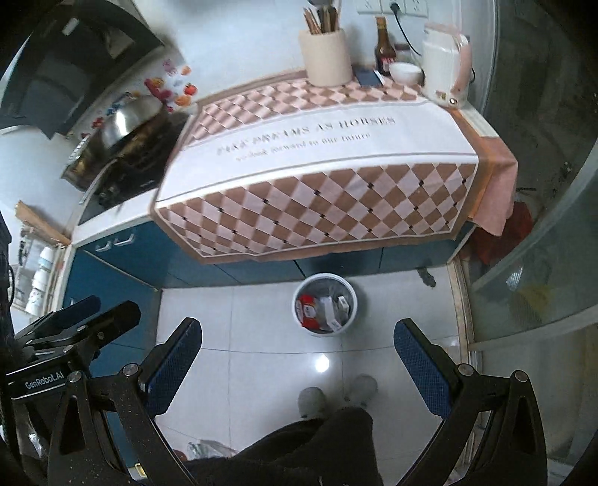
Question: Am I right that the point at column 221, row 94 is closer to the camera than the point at column 153, row 338, or not?
Answer: yes

Question: Which one is deeper in the image, the point at column 298, row 99 or the point at column 190, row 389? Reply in plain English.
Answer: The farther one is the point at column 190, row 389.

Question: What depth does the camera see the point at column 172, row 157 at? Reply in plain English.
Answer: 638 millimetres or so.

